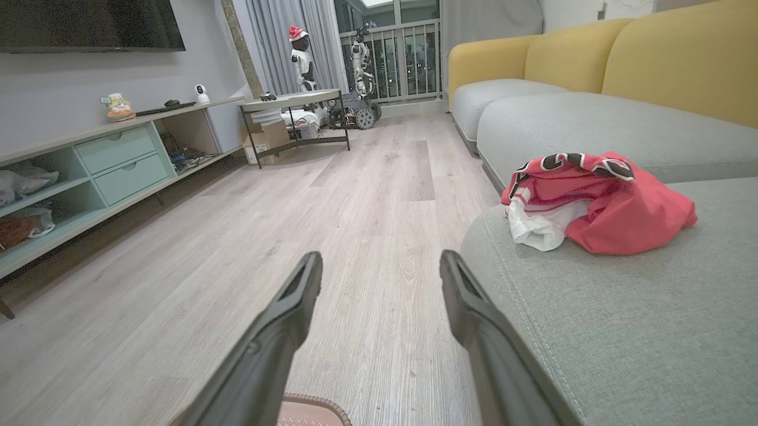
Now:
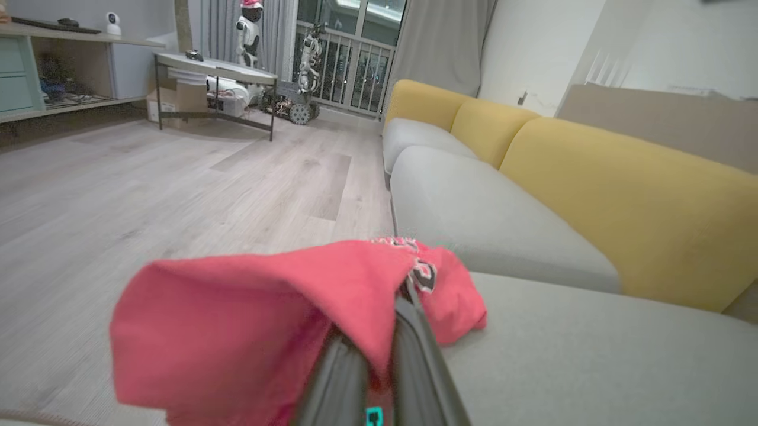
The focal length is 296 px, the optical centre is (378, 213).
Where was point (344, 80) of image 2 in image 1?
[397, 72]
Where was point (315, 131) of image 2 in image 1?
[383, 130]
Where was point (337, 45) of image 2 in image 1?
[381, 41]
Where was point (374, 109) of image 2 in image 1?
[432, 89]
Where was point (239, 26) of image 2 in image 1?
[294, 59]
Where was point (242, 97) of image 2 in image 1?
[313, 121]
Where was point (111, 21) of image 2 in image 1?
[200, 92]
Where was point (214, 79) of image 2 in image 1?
[287, 114]
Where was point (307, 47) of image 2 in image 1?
[356, 53]
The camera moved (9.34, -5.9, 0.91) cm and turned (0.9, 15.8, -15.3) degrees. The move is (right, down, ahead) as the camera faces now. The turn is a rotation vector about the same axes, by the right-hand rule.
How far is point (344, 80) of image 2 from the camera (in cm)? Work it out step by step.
Match in image 1: (397, 72)
Lens distortion: small
With the camera's turn undone = (397, 72) rotated by (-0.9, -15.8, 15.3) degrees = (352, 76)
Shift in x = 352 - 344 = 8 px, too small to triangulate
Depth: about 383.5 cm
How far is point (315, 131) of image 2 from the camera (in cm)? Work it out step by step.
Match in image 1: (383, 130)
Lens distortion: small
With the camera's turn undone = (383, 130) rotated by (-0.9, -15.8, 15.3) degrees = (323, 126)
Shift in x = 323 - 315 = 8 px, too small to triangulate
Depth: about 297.5 cm
